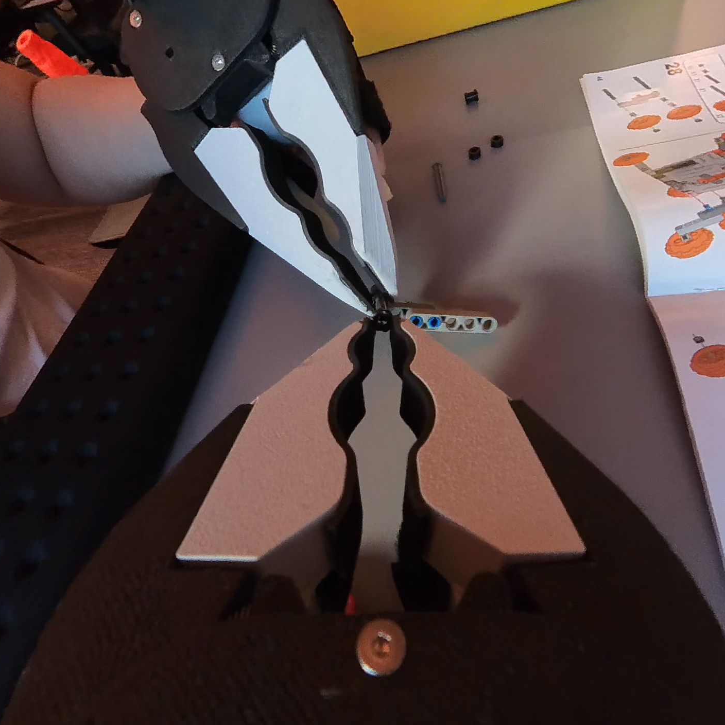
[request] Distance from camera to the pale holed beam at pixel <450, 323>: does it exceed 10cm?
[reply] Yes.
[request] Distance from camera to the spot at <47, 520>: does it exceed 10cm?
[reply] Yes.
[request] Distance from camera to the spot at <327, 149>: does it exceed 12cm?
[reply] Yes.
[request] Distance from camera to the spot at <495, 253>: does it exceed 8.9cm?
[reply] Yes.
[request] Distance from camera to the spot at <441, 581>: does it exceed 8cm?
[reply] Yes.
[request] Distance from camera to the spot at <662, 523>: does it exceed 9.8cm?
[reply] Yes.
